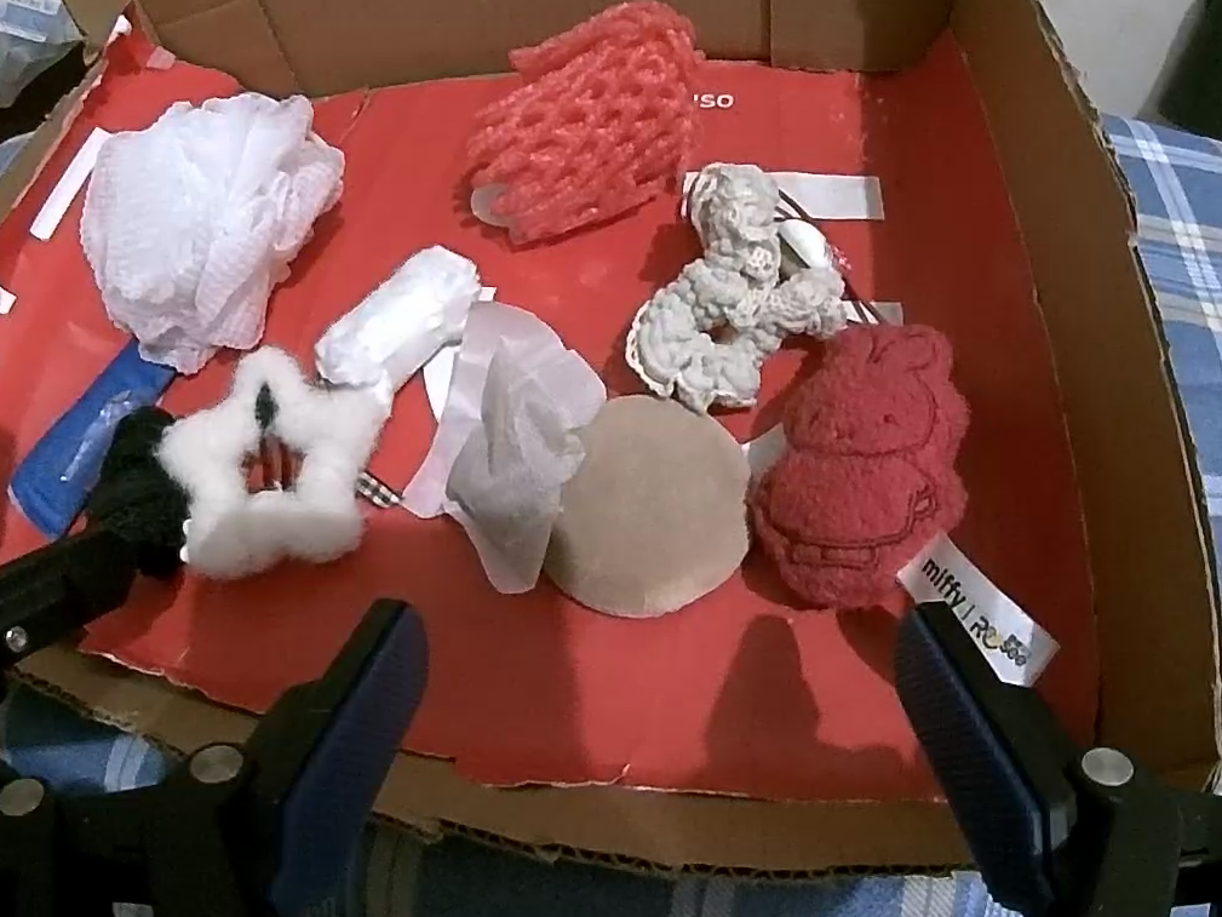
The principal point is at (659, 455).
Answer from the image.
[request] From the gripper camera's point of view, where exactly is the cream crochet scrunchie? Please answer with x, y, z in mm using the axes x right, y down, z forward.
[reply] (18, -27, 176)
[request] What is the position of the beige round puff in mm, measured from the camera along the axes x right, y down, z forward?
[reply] (-2, 23, 166)
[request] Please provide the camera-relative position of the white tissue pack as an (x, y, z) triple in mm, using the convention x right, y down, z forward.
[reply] (-67, -24, 189)
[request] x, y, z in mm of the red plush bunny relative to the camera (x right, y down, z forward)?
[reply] (41, 11, 146)
